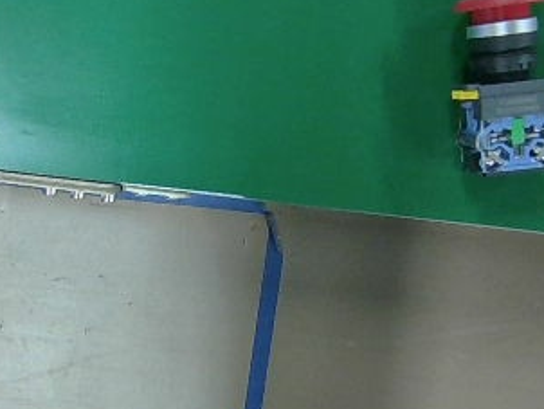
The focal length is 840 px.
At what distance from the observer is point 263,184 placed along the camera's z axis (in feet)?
1.308

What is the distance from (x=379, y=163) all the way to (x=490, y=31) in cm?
7.5

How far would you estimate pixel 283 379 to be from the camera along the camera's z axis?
0.484 meters

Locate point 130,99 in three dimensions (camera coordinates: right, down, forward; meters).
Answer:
(-0.066, -0.049, 0.389)

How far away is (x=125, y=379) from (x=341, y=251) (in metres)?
0.144

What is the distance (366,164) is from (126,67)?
4.77 inches

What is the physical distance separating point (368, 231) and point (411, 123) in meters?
0.093

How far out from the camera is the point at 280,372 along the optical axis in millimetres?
483

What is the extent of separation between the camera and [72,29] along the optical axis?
1.257ft

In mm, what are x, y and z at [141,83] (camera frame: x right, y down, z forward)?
(-61, -56, 389)

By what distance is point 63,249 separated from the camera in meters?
0.463

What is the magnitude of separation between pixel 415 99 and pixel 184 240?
0.492 feet

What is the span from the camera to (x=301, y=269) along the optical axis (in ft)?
1.568

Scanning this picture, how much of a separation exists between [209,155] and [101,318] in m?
0.134

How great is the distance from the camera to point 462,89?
1.317 feet

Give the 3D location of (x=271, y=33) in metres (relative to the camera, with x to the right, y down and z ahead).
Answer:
(-0.001, -0.079, 0.392)

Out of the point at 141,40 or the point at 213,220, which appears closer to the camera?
the point at 141,40

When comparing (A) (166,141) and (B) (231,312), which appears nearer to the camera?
(A) (166,141)

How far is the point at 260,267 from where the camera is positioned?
1.560 ft

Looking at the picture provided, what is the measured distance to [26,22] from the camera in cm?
38.0

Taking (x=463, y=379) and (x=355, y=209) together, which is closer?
(x=355, y=209)
